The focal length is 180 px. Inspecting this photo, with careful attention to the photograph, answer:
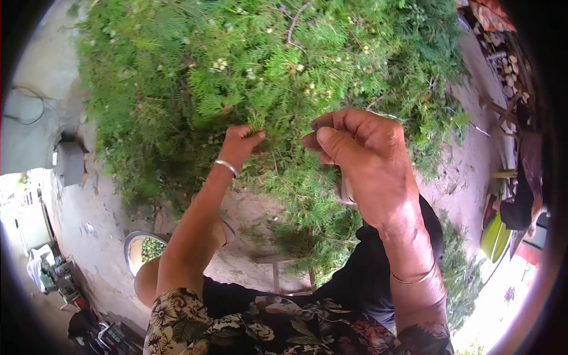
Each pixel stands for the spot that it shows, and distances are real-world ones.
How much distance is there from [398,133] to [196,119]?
0.454 metres

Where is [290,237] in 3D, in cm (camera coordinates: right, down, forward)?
(5.2, 25.2, 64.6)

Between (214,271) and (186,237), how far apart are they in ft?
1.869

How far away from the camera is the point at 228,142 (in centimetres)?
33.3

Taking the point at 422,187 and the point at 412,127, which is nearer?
the point at 412,127

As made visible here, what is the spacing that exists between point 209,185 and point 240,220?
15.67 inches

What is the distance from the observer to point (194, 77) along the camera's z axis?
35.8 cm

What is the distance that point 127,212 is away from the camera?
713mm

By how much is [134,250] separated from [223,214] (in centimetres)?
51.8

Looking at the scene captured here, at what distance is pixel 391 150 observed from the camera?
0.115 metres

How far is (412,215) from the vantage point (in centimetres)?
10.8

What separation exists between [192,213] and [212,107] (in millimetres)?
251

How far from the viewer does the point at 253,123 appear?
36.8cm

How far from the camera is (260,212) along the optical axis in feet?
2.163

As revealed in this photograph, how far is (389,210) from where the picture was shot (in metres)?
0.110

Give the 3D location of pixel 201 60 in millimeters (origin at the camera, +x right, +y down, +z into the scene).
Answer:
(-178, -262, 350)

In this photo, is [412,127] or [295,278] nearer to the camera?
[412,127]

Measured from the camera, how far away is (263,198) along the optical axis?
651 millimetres

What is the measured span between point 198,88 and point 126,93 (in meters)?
0.241

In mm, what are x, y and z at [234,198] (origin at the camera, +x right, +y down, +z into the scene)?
(-157, 105, 664)
